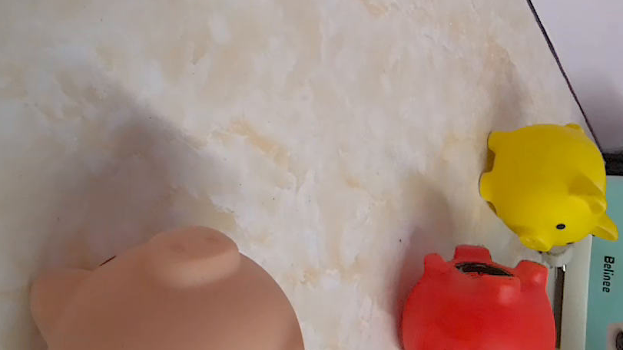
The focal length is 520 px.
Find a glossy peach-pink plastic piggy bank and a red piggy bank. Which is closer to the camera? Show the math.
Glossy peach-pink plastic piggy bank: at (172, 325), depth ≈ 17.2 cm
Red piggy bank: at (479, 313), depth ≈ 36.2 cm
Compare the depths: 17.2 < 36.2
Closer to the camera: glossy peach-pink plastic piggy bank
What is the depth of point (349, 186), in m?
0.382
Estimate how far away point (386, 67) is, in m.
0.418
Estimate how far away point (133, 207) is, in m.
0.259
